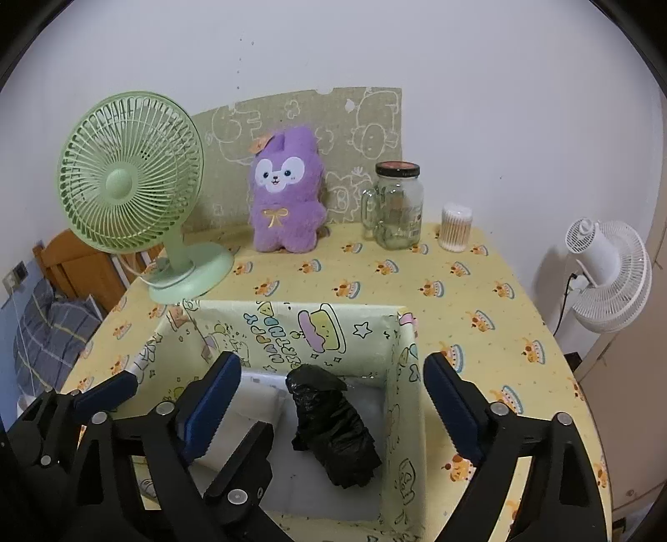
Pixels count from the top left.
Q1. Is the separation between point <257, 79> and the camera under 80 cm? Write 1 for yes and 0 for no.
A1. 1

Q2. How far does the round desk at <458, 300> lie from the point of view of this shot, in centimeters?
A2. 31.1 cm

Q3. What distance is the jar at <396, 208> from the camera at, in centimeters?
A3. 38.0 cm

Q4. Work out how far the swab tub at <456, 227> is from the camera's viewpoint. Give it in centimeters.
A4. 38.8 cm

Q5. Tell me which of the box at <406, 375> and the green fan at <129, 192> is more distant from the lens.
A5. the green fan

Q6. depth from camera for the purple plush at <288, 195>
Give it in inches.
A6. 15.5 in

